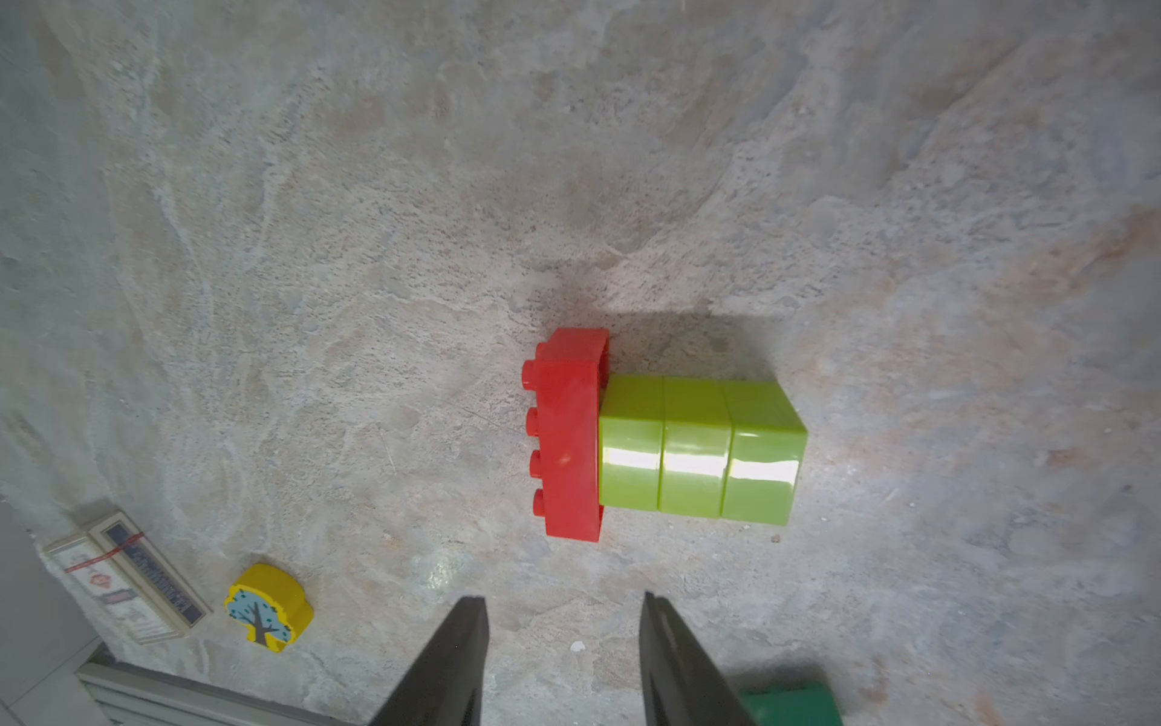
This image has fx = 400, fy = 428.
* **camera-to-lime-green two-brick plastic stem at (703,444) distance:** 4.5 inches
* **the lime-green two-brick plastic stem at (703,444) grip opening:** 2.2 inches
